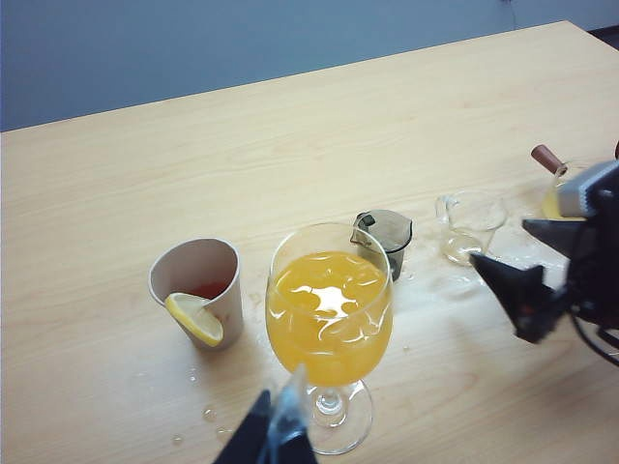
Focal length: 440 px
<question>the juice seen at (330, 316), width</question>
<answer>That'd be about 7.2 cm.</answer>
